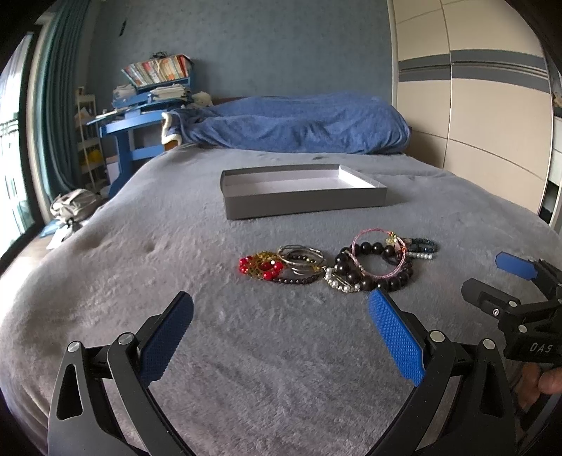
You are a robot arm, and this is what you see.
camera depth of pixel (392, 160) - 90.6 cm
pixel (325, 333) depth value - 14.6 cm
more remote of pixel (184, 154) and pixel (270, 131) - pixel (270, 131)
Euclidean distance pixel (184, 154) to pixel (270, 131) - 46.6 cm
